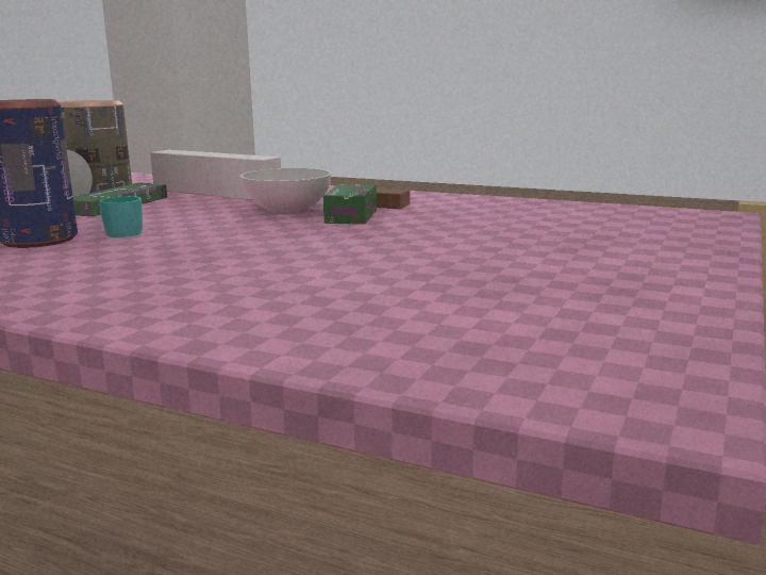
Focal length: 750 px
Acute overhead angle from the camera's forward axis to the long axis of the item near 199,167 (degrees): 59°
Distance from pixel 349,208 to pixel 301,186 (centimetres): 6.1cm
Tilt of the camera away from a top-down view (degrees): 73°
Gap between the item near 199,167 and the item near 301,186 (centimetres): 1.6cm
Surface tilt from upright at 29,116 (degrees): 0°
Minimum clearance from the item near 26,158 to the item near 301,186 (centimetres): 16.4cm
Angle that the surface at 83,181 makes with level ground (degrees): 90°
